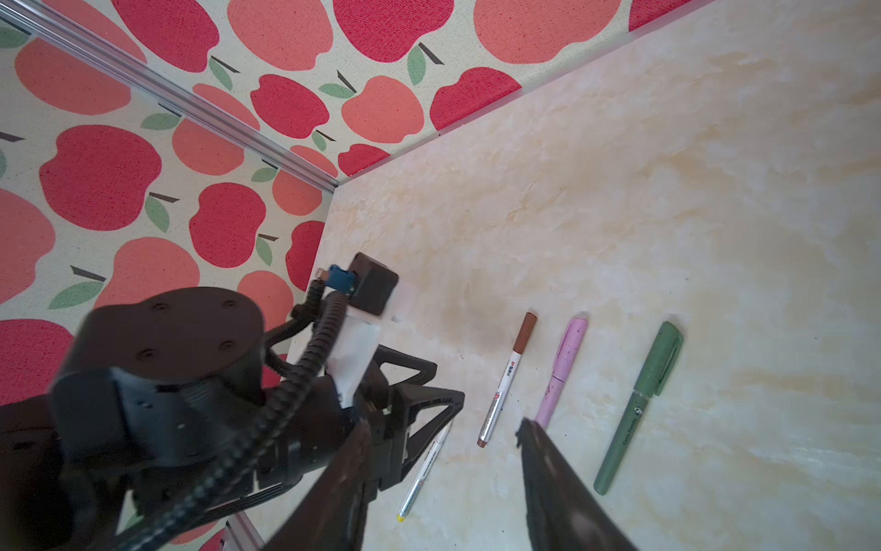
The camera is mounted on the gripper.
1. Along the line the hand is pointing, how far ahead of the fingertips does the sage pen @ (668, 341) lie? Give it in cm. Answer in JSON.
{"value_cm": 12.7}
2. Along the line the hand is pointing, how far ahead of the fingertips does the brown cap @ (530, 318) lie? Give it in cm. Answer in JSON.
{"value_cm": 20.6}
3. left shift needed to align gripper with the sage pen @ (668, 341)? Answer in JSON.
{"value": false}
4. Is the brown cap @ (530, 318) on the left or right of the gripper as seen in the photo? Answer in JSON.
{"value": "right"}
